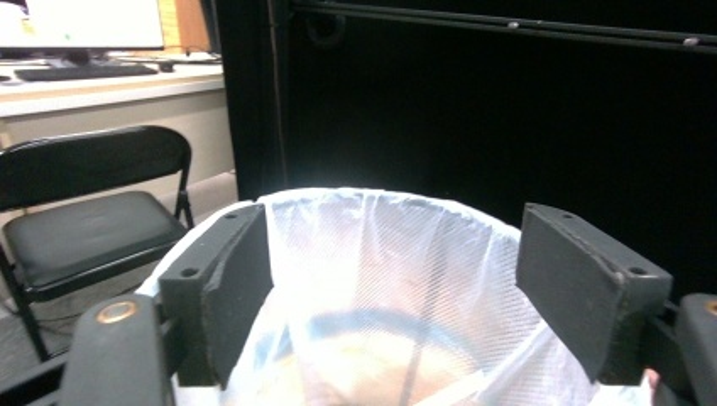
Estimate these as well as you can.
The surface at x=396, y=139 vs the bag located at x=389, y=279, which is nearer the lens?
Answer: The bag located at x=389, y=279
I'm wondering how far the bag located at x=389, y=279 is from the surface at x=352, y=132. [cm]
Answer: 132.8cm
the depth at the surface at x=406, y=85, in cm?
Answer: 137.3cm
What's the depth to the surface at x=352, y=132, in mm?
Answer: 1593mm
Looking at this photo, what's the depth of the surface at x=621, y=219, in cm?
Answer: 112.6cm
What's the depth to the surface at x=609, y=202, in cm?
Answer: 112.8cm
